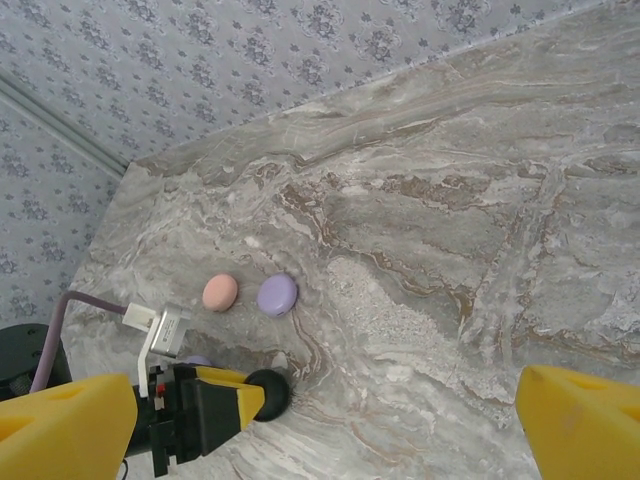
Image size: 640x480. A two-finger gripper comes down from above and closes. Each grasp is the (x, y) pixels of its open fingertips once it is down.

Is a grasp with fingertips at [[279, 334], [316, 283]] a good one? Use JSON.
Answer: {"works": false, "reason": "slips"}

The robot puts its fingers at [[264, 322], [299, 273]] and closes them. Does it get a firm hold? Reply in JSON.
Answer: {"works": true}

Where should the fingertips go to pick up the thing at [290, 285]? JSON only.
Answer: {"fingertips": [[264, 323], [298, 272]]}

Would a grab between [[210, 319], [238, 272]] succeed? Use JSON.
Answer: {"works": true}

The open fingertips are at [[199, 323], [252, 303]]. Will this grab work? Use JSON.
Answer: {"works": false, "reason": "slips"}

